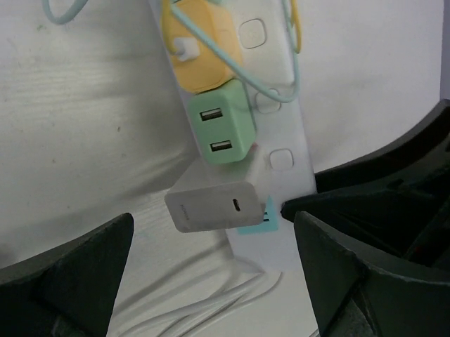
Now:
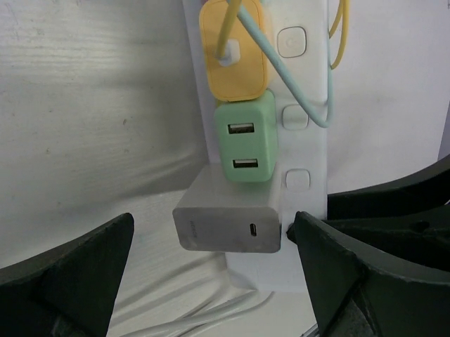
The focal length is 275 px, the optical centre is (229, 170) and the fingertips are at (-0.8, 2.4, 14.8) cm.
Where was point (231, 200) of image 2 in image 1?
[213, 181]
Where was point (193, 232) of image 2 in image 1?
[185, 215]
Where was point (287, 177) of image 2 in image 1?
[271, 159]
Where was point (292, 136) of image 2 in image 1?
[268, 119]
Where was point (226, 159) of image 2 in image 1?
[204, 144]
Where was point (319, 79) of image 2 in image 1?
[283, 63]
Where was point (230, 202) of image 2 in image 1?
[213, 182]
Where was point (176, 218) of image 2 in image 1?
[168, 204]
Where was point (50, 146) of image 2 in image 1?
[56, 156]
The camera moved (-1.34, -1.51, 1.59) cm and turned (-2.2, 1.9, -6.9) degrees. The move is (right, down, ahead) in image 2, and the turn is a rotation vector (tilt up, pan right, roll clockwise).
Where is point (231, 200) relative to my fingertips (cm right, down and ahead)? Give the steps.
Same point in image 1: (213, 181)
Lens distortion: small
Corrected for the turn = (213, 181) rotated by (2.2, -1.9, 6.9) degrees = (203, 168)
Parallax in y = 168 - 200 = -32 px
Pixels from centre = 168 - 170 = -2 px
Depth = (focal length * move down - pixels from centre * move ahead) / parallax = (275 * (-1.51) - (-2) * 1.59) / (-32) = (-415.25 - (-3.18)) / (-32) = -412.07 / (-32) = 12.9 cm
Right of the camera = (x - centre x) * depth / focal length = (231 - 229) * 12.9 / 275 = 0.1 cm
Down from the camera = (y - centre y) * depth / focal length = (200 - 170) * 12.9 / 275 = 1.4 cm
From the fingertips = (right, down, depth) - fingertips = (0.1, 1.4, 12.9) - (-0.8, 2.4, 14.8) = (0.9, -1.0, -1.9) cm
Would closing now pinch that exact spot? no
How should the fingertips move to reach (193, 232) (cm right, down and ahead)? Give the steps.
Same point in image 1: (185, 215)
Lens distortion: small
Corrected for the turn = (185, 215) rotated by (2.2, -1.9, 6.9) degrees = (171, 198)
Parallax in y = 198 - 232 = -34 px
Pixels from centre = 198 - 170 = 28 px
Depth = (focal length * move down - pixels from centre * move ahead) / parallax = (275 * (-1.51) - 28 * 1.59) / (-34) = (-415.25 - 44.52) / (-34) = -459.77 / (-34) = 13.5 cm
Right of the camera = (x - centre x) * depth / focal length = (193 - 229) * 13.5 / 275 = -1.8 cm
Down from the camera = (y - centre y) * depth / focal length = (232 - 170) * 13.5 / 275 = 3.0 cm
From the fingertips = (right, down, depth) - fingertips = (-1.8, 3.0, 13.5) - (-0.8, 2.4, 14.8) = (-1.0, 0.6, -1.3) cm
Would closing now pinch that exact spot? yes
